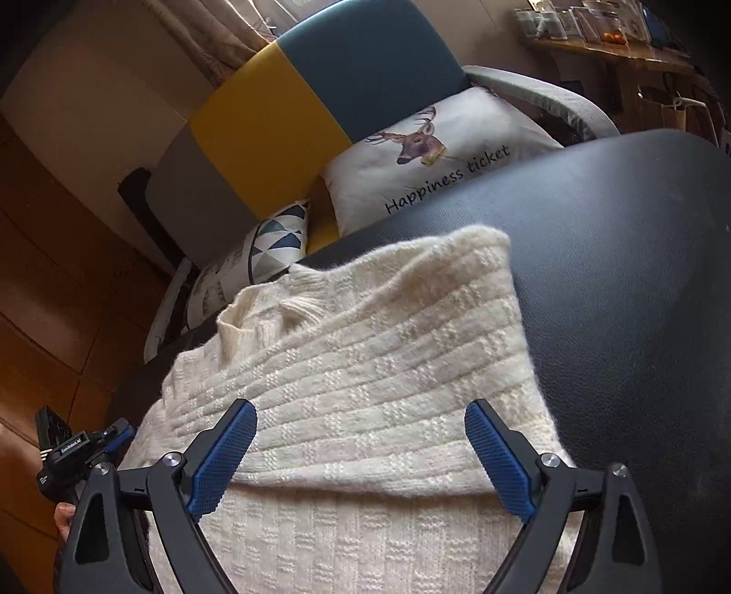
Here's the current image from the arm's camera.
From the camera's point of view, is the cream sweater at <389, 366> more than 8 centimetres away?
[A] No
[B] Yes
[B] Yes
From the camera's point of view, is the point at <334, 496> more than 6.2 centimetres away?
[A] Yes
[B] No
[A] Yes
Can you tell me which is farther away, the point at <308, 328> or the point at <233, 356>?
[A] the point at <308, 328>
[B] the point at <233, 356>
[B] the point at <233, 356>
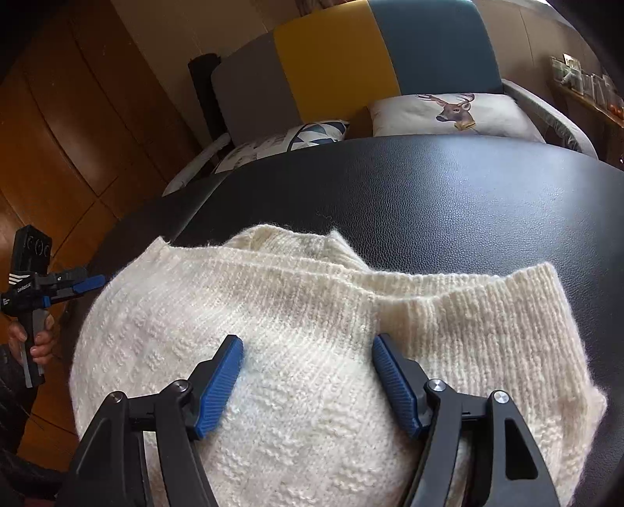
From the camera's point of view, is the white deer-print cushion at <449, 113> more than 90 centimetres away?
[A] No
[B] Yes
[A] No
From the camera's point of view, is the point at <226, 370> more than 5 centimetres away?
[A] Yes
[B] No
[A] Yes
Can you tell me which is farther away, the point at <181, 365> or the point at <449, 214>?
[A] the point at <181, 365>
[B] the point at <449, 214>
[B] the point at <449, 214>
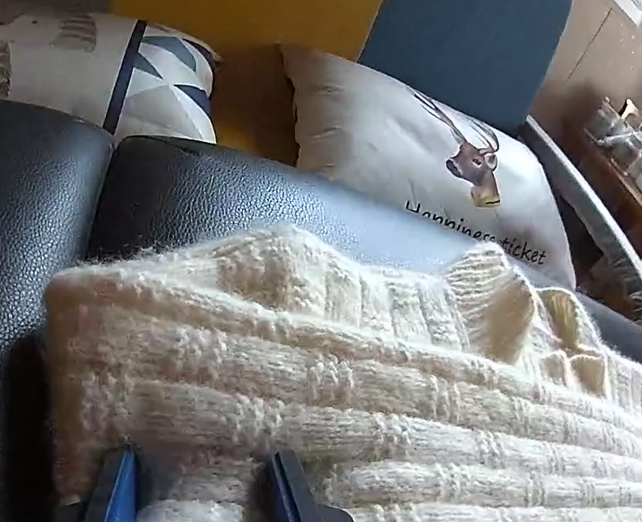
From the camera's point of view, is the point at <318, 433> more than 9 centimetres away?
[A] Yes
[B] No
[A] Yes
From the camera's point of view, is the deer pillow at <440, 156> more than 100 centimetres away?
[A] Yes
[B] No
[B] No
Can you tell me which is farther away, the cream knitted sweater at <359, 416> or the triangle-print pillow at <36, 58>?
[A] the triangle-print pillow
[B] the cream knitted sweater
[A] the triangle-print pillow
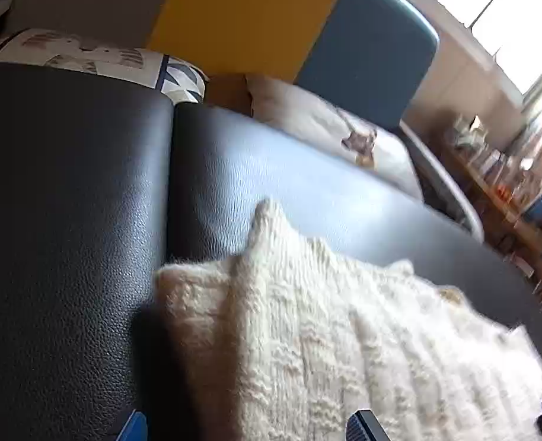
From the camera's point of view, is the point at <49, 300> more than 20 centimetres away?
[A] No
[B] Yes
[A] No
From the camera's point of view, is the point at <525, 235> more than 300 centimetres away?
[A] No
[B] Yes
[A] No
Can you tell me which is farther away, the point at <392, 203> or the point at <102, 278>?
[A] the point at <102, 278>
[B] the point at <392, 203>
[B] the point at <392, 203>
